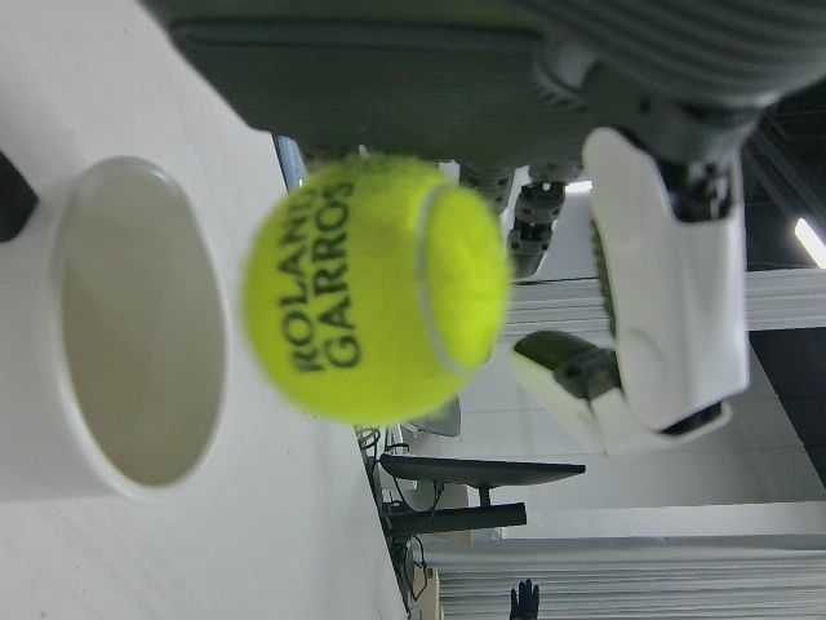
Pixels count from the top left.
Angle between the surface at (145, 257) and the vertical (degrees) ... 3°
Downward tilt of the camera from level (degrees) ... 6°
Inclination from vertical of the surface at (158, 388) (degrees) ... 3°
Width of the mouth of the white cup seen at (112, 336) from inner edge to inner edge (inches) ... 3.3 inches
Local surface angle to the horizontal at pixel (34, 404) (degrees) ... 84°
